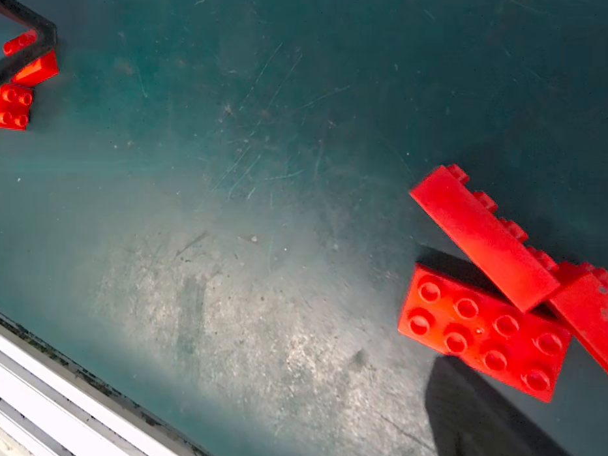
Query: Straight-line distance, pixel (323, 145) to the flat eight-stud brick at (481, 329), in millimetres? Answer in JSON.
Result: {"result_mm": 112}
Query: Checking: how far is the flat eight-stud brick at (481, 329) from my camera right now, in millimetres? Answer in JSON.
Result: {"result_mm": 243}
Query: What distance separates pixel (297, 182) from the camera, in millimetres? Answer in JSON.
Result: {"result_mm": 269}
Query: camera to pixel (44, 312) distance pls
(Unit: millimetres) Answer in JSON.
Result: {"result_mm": 305}
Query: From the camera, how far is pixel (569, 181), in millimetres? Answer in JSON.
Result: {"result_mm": 251}
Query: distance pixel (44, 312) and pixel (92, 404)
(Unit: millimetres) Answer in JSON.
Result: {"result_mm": 70}
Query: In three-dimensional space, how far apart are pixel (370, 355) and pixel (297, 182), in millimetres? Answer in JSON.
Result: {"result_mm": 95}
